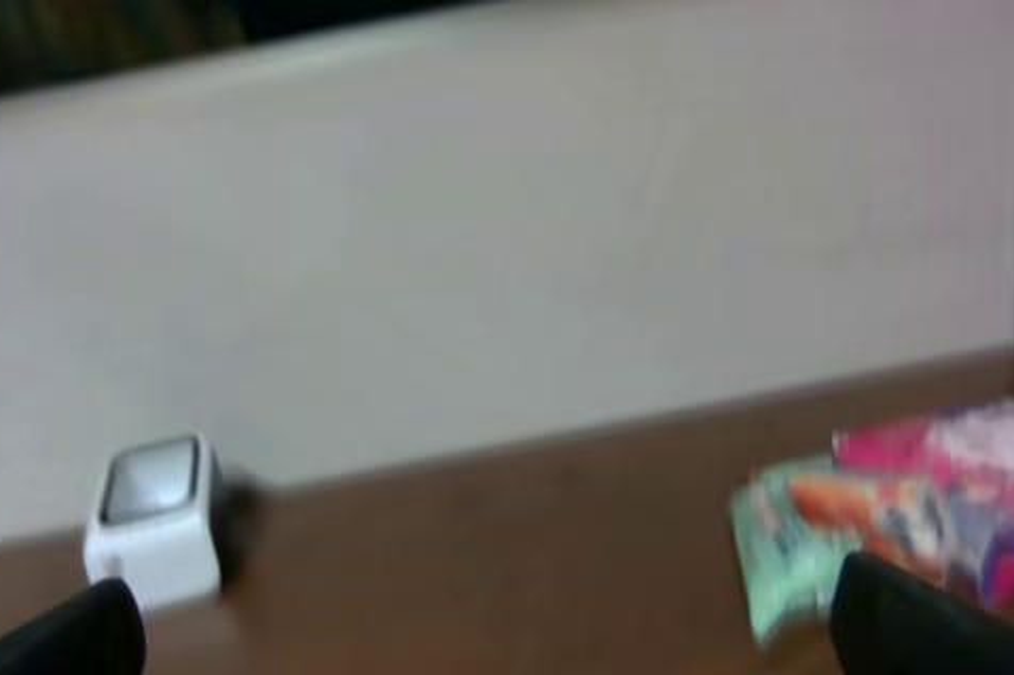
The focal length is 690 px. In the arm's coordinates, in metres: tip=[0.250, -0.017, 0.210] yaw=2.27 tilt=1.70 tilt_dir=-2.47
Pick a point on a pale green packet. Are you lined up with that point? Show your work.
Pale green packet: pixel (794, 553)
Where the gripper would land if lowered vertically: below the picture
Offset right in the picture ≈ 0.149 m
Offset up in the picture ≈ 0.255 m
Picture right, in the arm's axes = (cos(yaw), sin(yaw)) = (cos(2.27), sin(2.27)) = (-0.644, 0.765)
Picture up, in the arm's axes = (-sin(yaw), cos(yaw)) = (-0.765, -0.644)
Move = offset right × picture right + offset up × picture up = 0.149 × (-0.644, 0.765) + 0.255 × (-0.765, -0.644) = (-0.291, -0.050) m
Goal = tip + move = (0.250, -0.017) + (-0.291, -0.050) = (-0.041, -0.067) m
Length of the move = √((-0.291)² + (-0.050)²) = 0.295 m
Lined up (within 0.02 m)? 0.295 ≥ 0.02, so no
